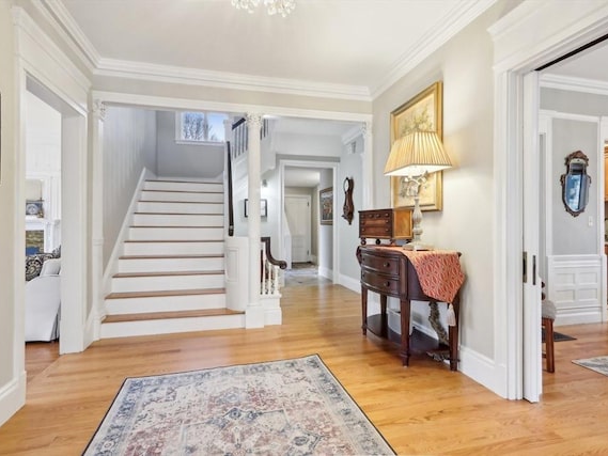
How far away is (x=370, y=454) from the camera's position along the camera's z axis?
1.57m

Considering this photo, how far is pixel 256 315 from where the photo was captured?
11.5 ft

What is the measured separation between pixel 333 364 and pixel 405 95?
8.21 feet

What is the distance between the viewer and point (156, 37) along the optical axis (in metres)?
2.76

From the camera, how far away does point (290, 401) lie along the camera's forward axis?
2045 millimetres

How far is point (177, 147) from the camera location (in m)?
6.79

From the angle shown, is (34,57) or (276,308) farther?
(276,308)

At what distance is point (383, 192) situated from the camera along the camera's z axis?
371 cm

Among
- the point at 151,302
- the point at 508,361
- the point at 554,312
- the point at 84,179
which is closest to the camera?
the point at 508,361

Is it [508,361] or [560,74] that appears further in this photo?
[560,74]

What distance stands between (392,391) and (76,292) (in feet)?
8.74

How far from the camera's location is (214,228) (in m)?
4.89

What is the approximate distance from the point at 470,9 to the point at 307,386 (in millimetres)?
2780

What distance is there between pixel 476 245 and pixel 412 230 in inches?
22.5

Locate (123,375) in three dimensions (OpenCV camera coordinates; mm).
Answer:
(-1295, 1059, 2429)

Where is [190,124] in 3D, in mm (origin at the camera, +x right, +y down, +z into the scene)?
(-2307, -2113, 6891)

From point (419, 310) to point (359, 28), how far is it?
2.46m

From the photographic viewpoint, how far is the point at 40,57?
221 centimetres

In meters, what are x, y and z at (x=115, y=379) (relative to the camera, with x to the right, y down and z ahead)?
(-1.31, 1.06, 2.37)

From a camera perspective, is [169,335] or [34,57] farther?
[169,335]

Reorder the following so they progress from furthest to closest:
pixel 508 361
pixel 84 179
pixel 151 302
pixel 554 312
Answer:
pixel 151 302 > pixel 84 179 > pixel 554 312 > pixel 508 361

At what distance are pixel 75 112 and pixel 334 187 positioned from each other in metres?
4.32

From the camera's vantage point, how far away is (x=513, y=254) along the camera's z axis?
6.74ft
